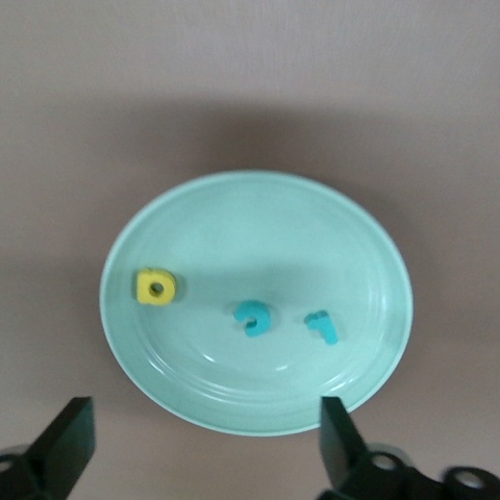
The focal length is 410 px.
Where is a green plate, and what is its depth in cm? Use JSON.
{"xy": [279, 240], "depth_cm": 25.7}
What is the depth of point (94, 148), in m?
0.246
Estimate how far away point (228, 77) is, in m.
0.223
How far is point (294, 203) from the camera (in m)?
0.244
